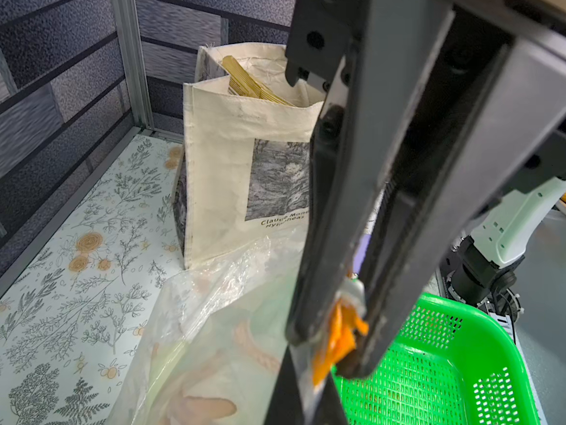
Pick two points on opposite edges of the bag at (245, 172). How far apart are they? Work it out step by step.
Real span: about 36.2 cm
Endpoints: (238, 247), (258, 43)
Span in the image = sqrt((258 - 238)^2 + (247 - 43)^2) = 205 px
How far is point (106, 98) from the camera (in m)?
0.719
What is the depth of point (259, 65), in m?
0.634
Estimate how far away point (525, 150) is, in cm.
7.4
